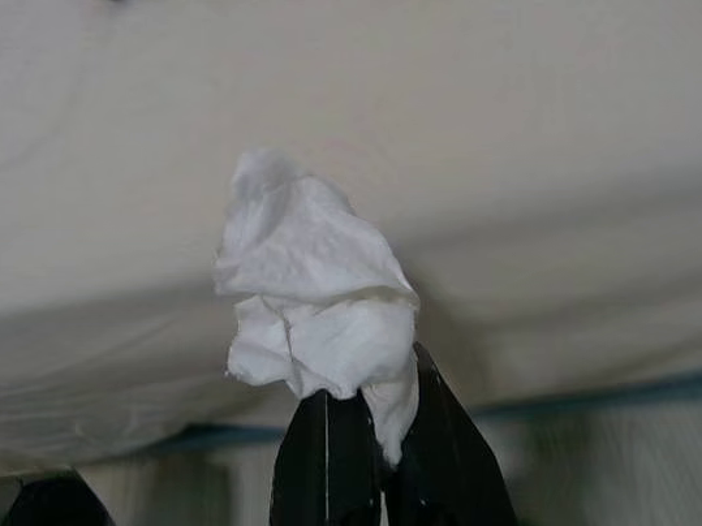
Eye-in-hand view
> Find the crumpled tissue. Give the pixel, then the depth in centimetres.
314,293, 8 cm
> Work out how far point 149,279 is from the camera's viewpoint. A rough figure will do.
Its depth is about 22 cm.
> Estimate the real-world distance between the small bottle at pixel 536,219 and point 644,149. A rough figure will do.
This image doesn't seem to have a small bottle in it.
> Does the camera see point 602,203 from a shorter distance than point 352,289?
No.
